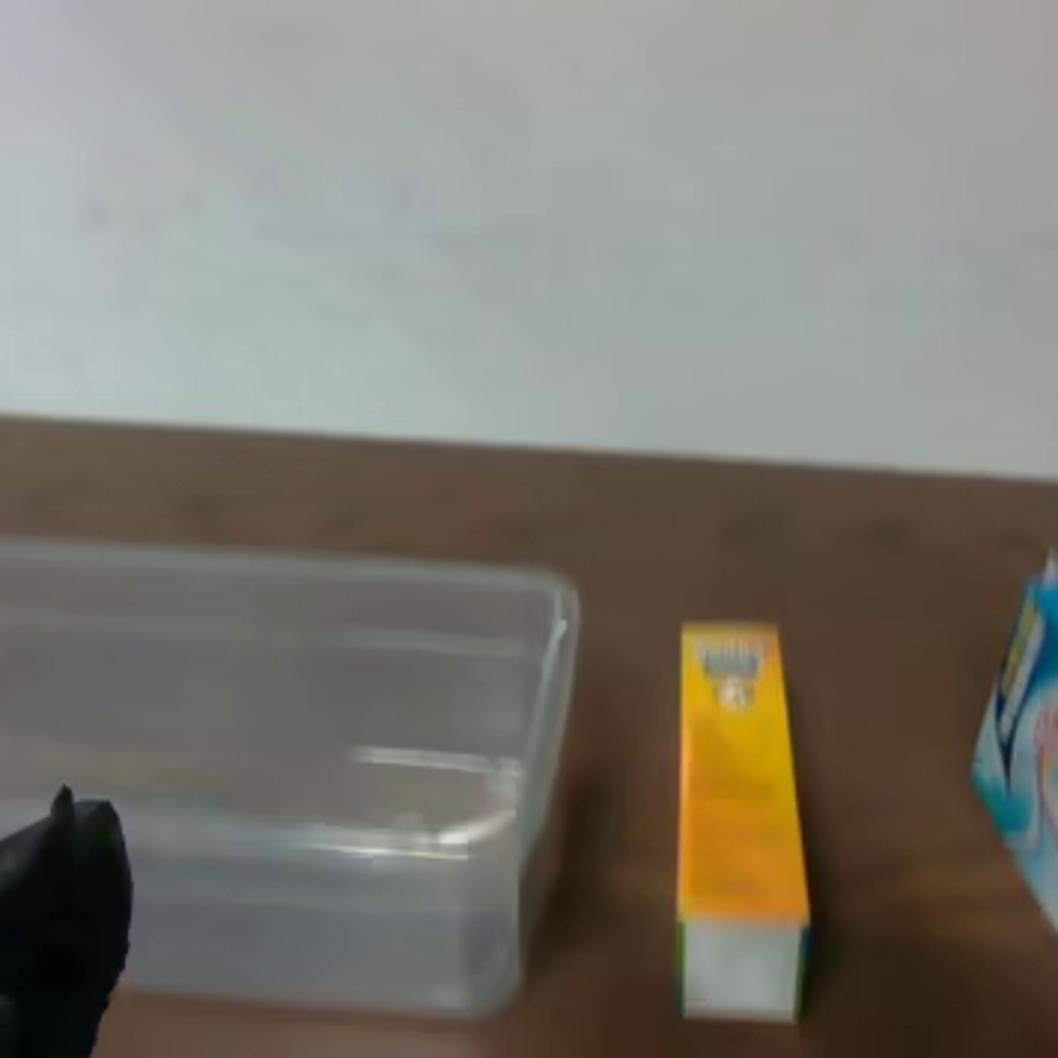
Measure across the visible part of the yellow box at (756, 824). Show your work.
Physical size ≈ 4.1 cm
Edge pixels: (678, 824), (800, 824)
Size in pixels = 800 - 678 = 122 px
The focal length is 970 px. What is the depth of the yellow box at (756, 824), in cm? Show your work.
Depth = focal length * physical size / size in pixels = 970 * 4.1 / 122 = 32.6 cm
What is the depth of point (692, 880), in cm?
30.5
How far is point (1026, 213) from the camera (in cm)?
52.7
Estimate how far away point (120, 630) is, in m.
0.394
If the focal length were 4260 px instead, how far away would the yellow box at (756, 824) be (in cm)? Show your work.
Depth = focal length * physical size / size in pixels = 4260 * 4.1 / 122 = 143.2 cm
